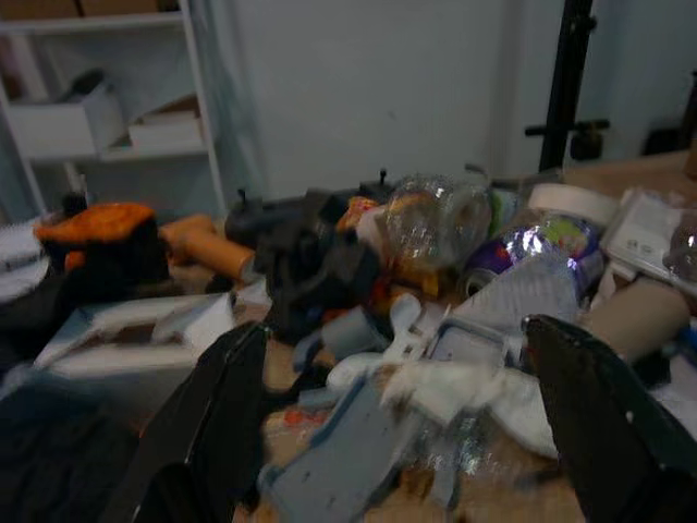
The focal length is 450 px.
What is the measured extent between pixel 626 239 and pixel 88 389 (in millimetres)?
371

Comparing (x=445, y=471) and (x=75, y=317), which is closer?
(x=445, y=471)

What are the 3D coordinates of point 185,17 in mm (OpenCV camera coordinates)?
(-411, -580, 1059)

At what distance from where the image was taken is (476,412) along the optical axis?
21.8cm

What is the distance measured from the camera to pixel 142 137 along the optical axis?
119.1cm

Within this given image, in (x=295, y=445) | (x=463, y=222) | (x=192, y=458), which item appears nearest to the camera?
(x=192, y=458)

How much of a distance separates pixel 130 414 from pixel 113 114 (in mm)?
1244

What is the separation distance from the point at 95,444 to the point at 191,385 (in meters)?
0.165

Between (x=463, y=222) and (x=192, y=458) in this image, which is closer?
(x=192, y=458)

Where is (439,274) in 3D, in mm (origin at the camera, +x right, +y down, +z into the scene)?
(66, 12, 349)

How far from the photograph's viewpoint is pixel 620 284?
0.308 meters

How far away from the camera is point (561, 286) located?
0.783ft

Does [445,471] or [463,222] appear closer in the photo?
[445,471]

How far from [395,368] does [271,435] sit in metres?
0.083

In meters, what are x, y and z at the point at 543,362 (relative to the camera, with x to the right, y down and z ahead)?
(0.042, 0.023, 0.099)

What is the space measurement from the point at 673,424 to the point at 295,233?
0.272 m

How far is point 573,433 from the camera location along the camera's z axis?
0.084 meters

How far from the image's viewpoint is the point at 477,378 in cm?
23.3

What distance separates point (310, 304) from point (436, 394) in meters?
0.124

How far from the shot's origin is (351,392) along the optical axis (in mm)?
247

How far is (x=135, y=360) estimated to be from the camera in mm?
246

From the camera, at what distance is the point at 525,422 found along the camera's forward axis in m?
0.214

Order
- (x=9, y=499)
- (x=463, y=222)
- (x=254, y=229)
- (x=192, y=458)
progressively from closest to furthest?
(x=192, y=458)
(x=9, y=499)
(x=463, y=222)
(x=254, y=229)
